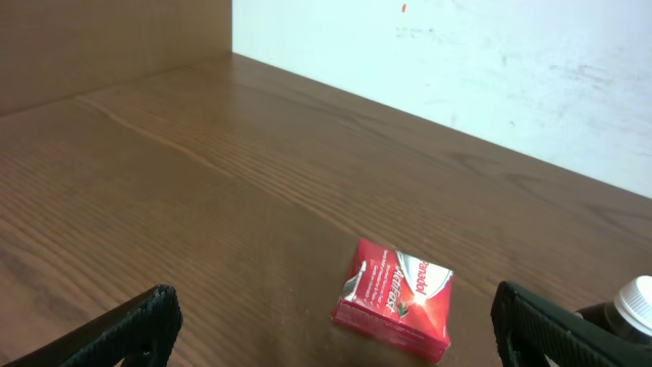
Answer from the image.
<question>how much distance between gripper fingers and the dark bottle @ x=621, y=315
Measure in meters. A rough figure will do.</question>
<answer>Around 0.21 meters</answer>
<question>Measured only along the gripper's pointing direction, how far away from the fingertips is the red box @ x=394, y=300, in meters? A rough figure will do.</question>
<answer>Around 0.11 meters</answer>
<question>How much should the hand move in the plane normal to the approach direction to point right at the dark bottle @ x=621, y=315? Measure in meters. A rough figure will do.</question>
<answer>Right by 0.17 meters, down by 0.08 meters</answer>
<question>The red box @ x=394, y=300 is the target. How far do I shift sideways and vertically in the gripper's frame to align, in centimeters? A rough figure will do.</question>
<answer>Right by 5 centimeters, down by 12 centimeters</answer>
